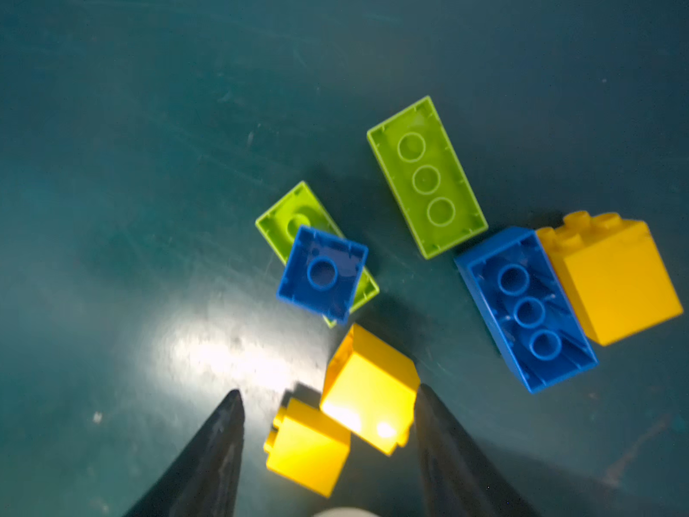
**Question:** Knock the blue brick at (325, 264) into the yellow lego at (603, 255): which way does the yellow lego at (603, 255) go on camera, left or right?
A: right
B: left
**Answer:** A

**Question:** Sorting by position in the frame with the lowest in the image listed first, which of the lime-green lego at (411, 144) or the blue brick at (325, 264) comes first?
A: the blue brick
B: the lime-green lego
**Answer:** A

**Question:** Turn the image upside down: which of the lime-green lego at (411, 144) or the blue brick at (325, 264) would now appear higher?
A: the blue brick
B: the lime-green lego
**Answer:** A

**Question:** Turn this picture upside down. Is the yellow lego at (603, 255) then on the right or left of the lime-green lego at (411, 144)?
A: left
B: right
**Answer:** A

